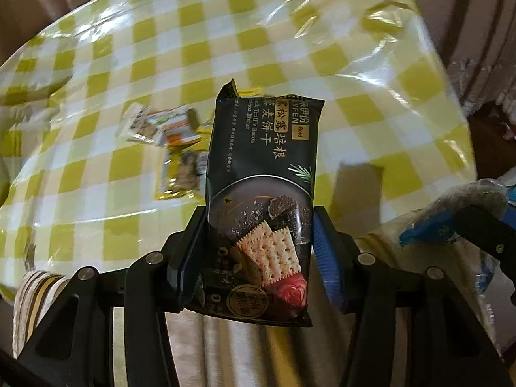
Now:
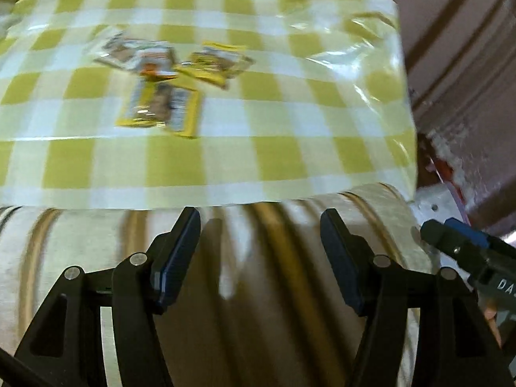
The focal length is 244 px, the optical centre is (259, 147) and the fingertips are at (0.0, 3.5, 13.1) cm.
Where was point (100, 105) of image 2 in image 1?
[139, 183]
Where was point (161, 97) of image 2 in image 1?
[186, 167]
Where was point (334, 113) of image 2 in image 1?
[371, 131]
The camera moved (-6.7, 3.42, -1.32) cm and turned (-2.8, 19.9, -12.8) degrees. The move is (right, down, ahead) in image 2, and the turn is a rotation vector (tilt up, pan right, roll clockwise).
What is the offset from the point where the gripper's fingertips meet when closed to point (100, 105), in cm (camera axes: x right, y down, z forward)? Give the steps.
In image 1: (139, 183)
Lens distortion: too large to triangulate
Estimated depth ≈ 22.5 cm
Right of the camera ≈ -17.6 cm
Down from the camera ≈ -4.7 cm
From the fingertips = (right, down, depth) - fingertips = (-17.6, -4.7, 22.5) - (0.0, 3.5, 13.1) = (-17.6, -8.2, 9.4) cm
Between the fingers? no
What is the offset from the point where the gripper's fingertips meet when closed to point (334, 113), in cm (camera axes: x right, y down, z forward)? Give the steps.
In image 1: (371, 131)
Lens distortion: too large to triangulate
Estimated depth ≈ 34.0 cm
Right of the camera ≈ 10.8 cm
Down from the camera ≈ -5.0 cm
From the fingertips = (right, down, depth) - fingertips = (10.8, -5.0, 34.0) - (0.0, 3.5, 13.1) = (10.8, -8.5, 20.9) cm
Between the fingers? no
